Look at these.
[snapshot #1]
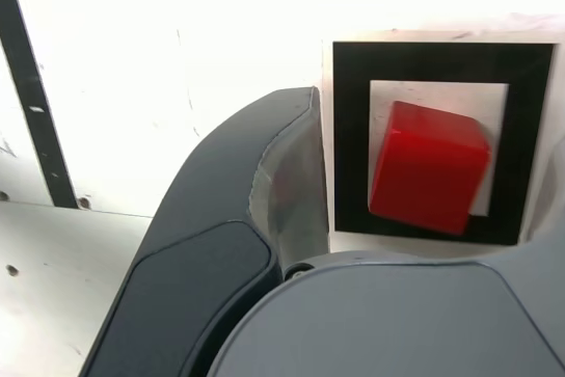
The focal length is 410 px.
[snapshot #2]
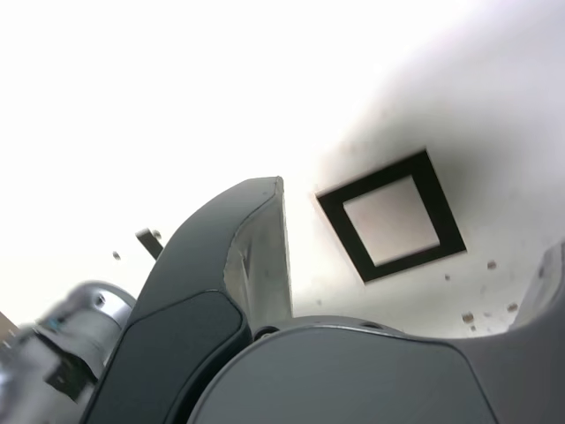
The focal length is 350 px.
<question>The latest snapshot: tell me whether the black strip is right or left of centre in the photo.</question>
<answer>Right</answer>
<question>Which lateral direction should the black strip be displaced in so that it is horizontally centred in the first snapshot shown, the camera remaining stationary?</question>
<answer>Right</answer>
